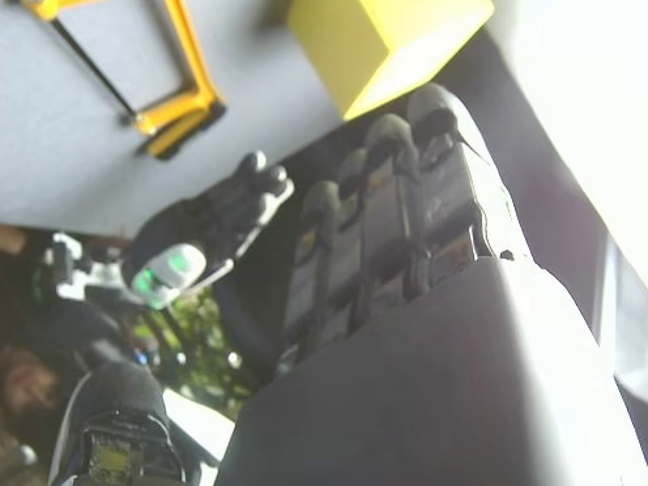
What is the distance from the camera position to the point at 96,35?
0.27 meters

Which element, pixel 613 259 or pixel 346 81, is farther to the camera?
pixel 613 259

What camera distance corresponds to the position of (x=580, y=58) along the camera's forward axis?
449 millimetres

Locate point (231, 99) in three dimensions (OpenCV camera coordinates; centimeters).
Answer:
(-9.4, -14.7, 45.1)

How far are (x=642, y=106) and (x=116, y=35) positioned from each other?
1.528 feet

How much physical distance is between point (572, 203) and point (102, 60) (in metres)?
0.58

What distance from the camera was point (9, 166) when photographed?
0.35m

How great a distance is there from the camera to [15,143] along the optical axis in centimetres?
32.4

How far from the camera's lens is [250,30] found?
14.03 inches

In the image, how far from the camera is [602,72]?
1.429 feet

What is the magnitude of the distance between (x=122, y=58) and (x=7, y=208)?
0.21m

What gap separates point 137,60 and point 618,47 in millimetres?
422

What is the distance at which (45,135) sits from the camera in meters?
0.34

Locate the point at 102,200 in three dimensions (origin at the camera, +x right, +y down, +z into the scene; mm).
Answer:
(-260, -50, 512)

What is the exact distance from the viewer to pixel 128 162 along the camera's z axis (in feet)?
1.50

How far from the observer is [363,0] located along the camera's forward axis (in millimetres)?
287

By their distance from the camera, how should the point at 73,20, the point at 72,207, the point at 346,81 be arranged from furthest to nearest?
the point at 72,207, the point at 346,81, the point at 73,20

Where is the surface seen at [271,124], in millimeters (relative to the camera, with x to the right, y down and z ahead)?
(-70, -157, 581)

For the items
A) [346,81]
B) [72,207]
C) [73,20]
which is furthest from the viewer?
[72,207]

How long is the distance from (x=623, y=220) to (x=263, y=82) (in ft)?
1.52

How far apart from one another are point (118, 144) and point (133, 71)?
0.360 feet

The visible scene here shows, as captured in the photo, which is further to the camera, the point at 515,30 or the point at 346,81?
the point at 515,30

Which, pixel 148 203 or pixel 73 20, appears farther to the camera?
pixel 148 203
